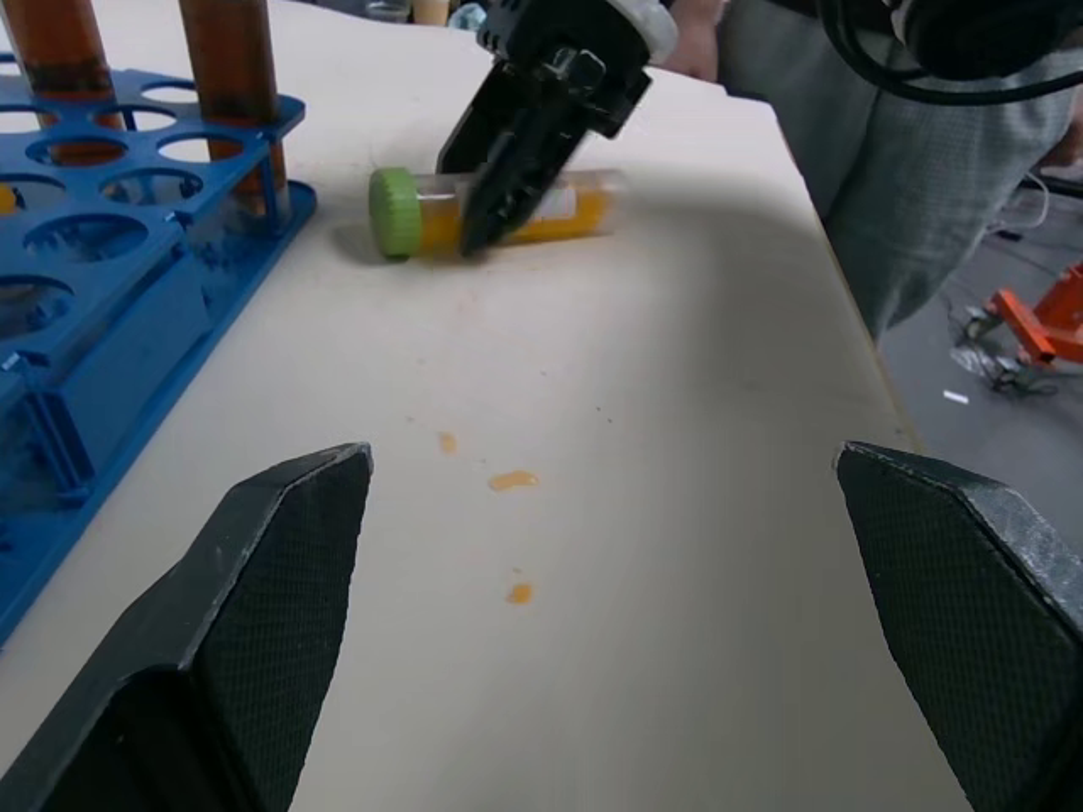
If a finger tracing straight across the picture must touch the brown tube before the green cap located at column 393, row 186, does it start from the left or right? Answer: Left.
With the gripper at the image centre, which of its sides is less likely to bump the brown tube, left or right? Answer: Right.
